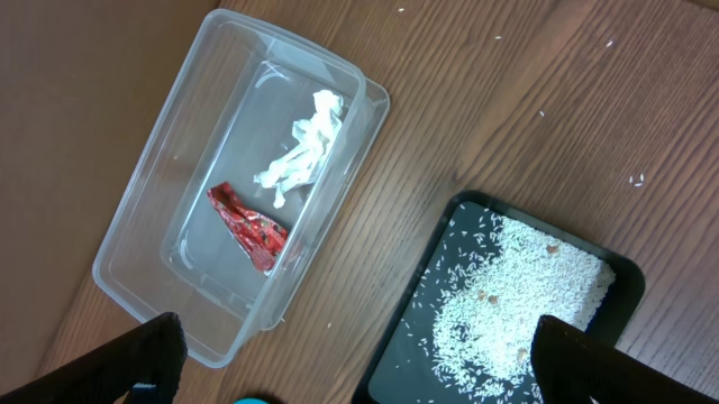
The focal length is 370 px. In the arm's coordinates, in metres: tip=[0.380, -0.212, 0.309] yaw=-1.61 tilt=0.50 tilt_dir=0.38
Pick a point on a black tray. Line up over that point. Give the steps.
Black tray: at (625, 292)
Spot straight below the gripper: (419, 238)
Gap right in the image ≈ 0.195 m
Gap up in the image ≈ -0.044 m
Image right, in the arm's axes = (cos(yaw), sin(yaw)) = (cos(-1.61), sin(-1.61)) = (-0.039, -0.999)
Image up, in the arm's axes = (-sin(yaw), cos(yaw)) = (0.999, -0.039)
Move = gap right × image right + gap up × image up = 0.195 × (-0.039, -0.999) + (-0.044) × (0.999, -0.039) = (-0.052, -0.193) m
Goal = tip + move = (0.380, -0.212) + (-0.052, -0.193) = (0.328, -0.405) m
Distance to move = √((-0.052)² + (-0.193)²) = 0.200 m
Lined up to begin with (within 0.02 m)? 0.200 ≥ 0.02, so no
